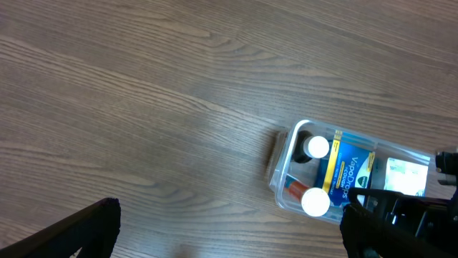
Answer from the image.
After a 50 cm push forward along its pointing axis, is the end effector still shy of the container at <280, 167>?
No
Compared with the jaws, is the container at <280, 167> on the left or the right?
right
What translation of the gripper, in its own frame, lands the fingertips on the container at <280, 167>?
7.0 cm to the right; 11.9 cm down; 19.9 cm forward
